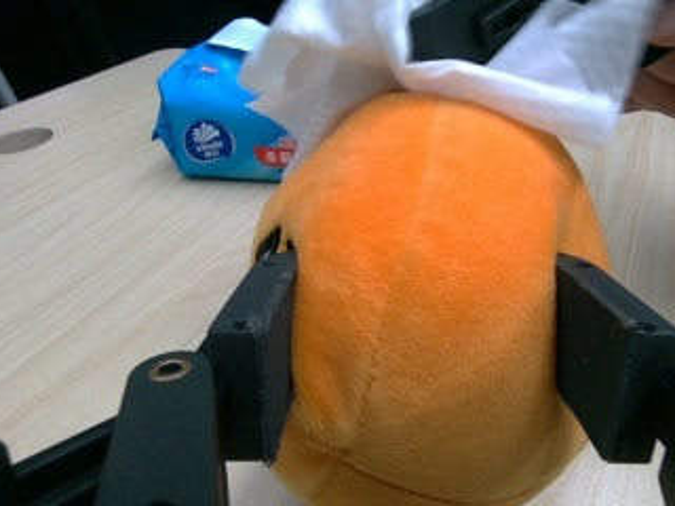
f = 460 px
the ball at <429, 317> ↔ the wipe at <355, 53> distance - 0.081 m
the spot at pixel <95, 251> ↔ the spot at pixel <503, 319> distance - 0.262 m
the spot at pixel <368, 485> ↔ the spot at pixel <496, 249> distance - 0.053 m
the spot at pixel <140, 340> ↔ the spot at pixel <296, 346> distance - 0.164 m
